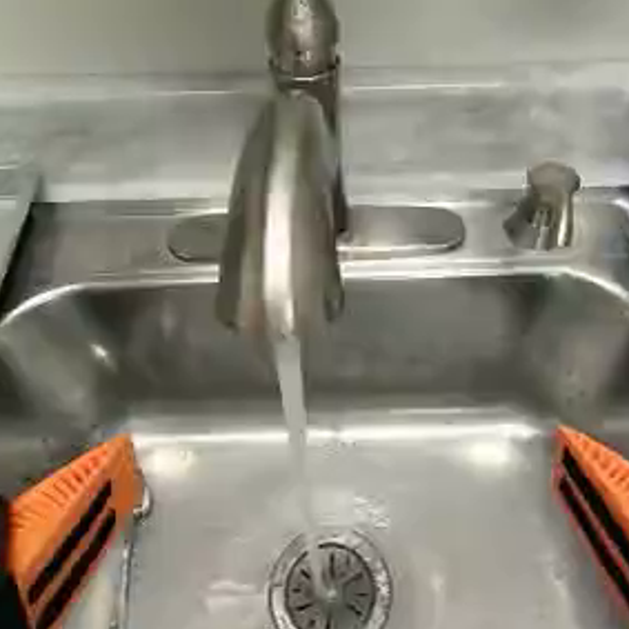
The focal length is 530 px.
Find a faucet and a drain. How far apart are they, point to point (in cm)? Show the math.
Faucet: at (287, 216), depth: about 20.5 cm
Drain: at (327, 627), depth: about 48.7 cm
Gap in the image plane: about 32.3 cm
Depth gap = 48.7 - 20.5 = 28.2 cm
Distance = sqrt(gap in the image plane^2 + depth gap^2) = sqrt(32.3^2 + 28.2^2) = 42.9 cm
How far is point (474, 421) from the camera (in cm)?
56.8
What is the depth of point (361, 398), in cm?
56.2
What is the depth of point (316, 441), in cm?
56.9
